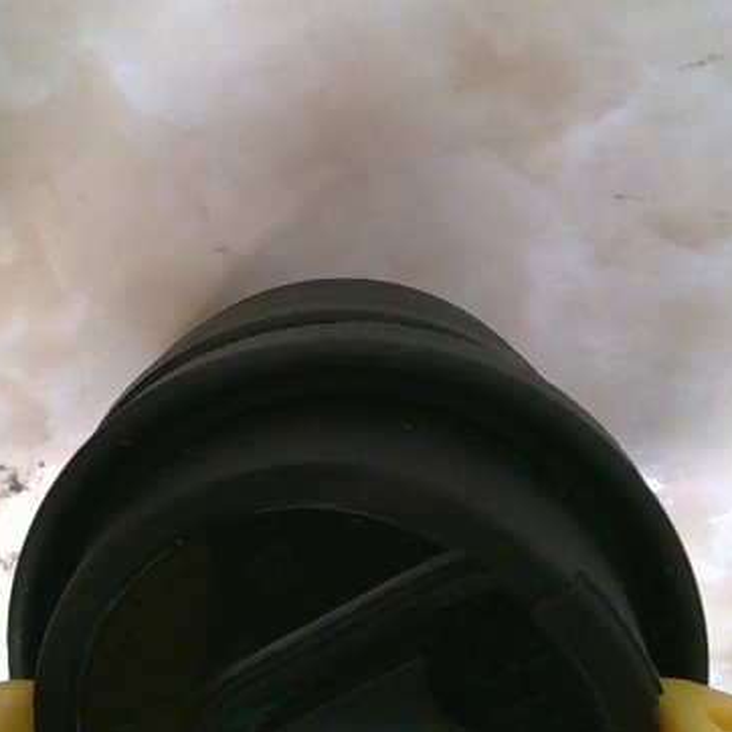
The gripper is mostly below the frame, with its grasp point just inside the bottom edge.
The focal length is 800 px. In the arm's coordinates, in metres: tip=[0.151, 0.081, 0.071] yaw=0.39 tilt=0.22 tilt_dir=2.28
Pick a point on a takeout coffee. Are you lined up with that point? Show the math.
Takeout coffee: at (346, 599)
Spot straight below the gripper: (341, 725)
Error right in the picture: about 0.001 m
Error up in the picture: about 0.019 m
Picture right, in the arm's axes = (cos(yaw), sin(yaw)) = (cos(0.39), sin(0.39)) = (0.925, 0.380)
Picture up, in the arm's axes = (-sin(yaw), cos(yaw)) = (-0.380, 0.925)
Move = error right * picture right + error up * picture up = 0.001 * (0.925, 0.380) + 0.019 * (-0.380, 0.925) = (-0.006, 0.018) m
New position = tip + move = (0.151, 0.081) + (-0.006, 0.018) = (0.145, 0.099) m
Distance to move = sqrt((-0.006)^2 + 0.018^2) = 0.019 m
Lined up (within 0.02 m)? 0.019 < 0.02, so yes
